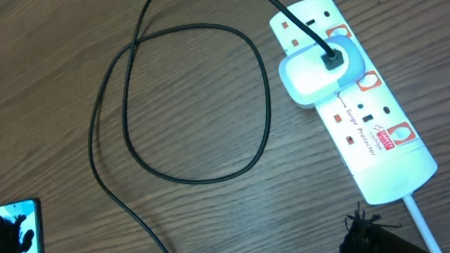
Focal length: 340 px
Straight-line range from the fingertips to the white power strip: 268 millimeters.
